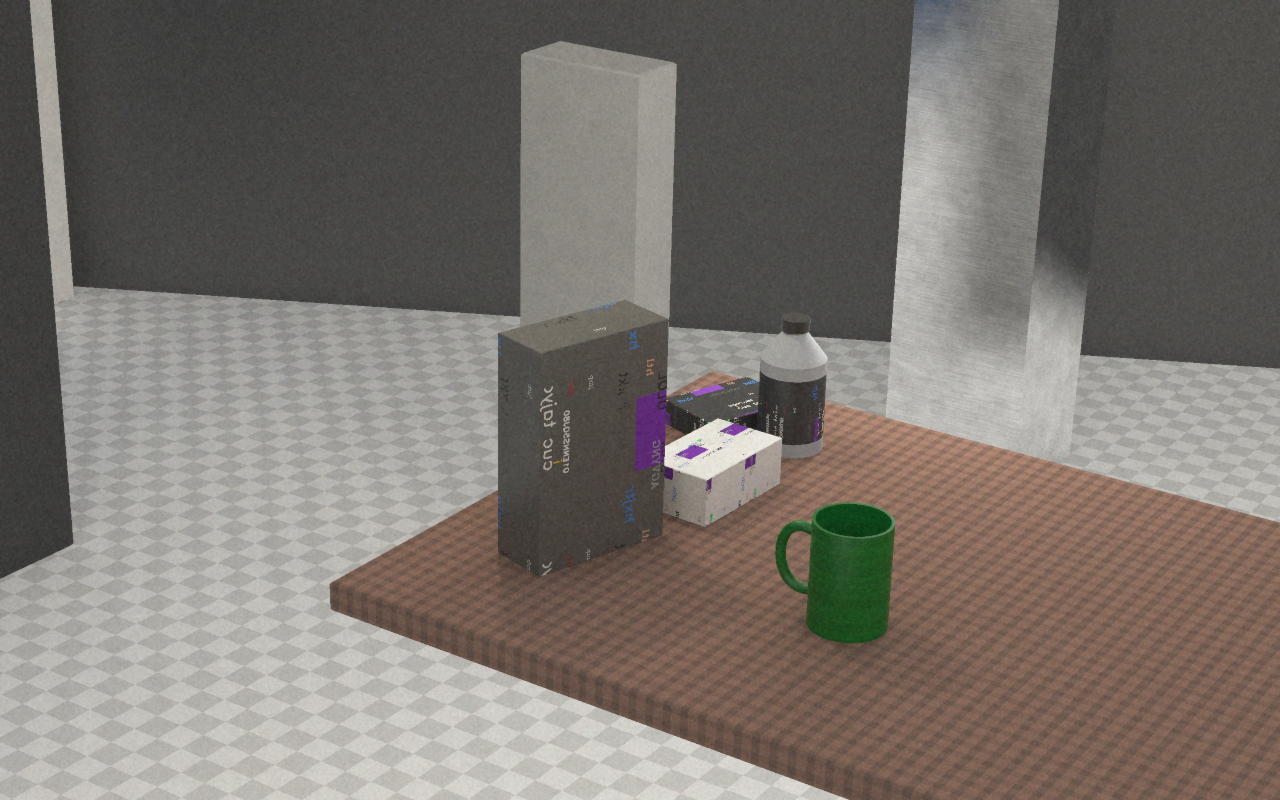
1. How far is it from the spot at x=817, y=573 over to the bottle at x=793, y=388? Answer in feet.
1.3 ft
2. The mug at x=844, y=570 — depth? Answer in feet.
6.5 ft
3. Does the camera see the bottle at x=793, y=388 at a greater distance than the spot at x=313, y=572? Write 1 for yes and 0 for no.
0
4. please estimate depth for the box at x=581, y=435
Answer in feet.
6.9 ft
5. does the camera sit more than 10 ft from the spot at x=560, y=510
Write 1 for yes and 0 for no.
0
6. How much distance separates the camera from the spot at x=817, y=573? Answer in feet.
6.6 ft
